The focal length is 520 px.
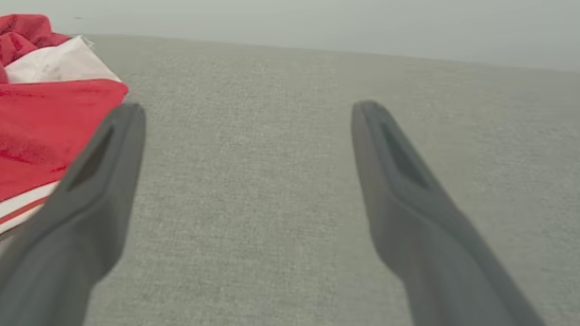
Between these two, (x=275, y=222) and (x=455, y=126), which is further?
(x=455, y=126)

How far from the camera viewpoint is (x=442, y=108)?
0.41m

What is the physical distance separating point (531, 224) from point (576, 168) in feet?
0.25

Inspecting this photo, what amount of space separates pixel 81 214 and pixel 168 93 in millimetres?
341

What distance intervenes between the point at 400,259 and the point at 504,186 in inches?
10.87

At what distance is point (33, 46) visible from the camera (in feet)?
1.22

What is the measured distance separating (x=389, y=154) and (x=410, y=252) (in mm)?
18

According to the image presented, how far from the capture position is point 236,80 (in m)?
0.44

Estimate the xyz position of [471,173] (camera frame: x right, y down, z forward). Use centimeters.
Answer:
(11.6, 0.6, 34.3)

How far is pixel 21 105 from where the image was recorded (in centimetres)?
30.4

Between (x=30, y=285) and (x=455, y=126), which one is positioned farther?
(x=455, y=126)

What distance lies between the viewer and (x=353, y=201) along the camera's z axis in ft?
1.03

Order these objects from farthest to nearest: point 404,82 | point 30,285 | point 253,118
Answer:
point 404,82 > point 253,118 > point 30,285

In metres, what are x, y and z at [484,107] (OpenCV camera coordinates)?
(0.153, -0.044, 0.415)

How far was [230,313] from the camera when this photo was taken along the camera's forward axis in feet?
0.82

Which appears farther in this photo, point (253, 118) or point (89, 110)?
point (253, 118)

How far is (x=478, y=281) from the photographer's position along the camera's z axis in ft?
0.22

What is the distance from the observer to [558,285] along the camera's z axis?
275mm

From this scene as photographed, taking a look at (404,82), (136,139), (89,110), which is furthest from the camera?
(404,82)

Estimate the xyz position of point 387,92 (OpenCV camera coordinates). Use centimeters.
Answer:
(8.0, -5.8, 42.8)

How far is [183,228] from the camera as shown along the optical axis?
289 mm

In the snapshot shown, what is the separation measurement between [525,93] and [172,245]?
325 millimetres

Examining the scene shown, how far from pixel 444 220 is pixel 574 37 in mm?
723
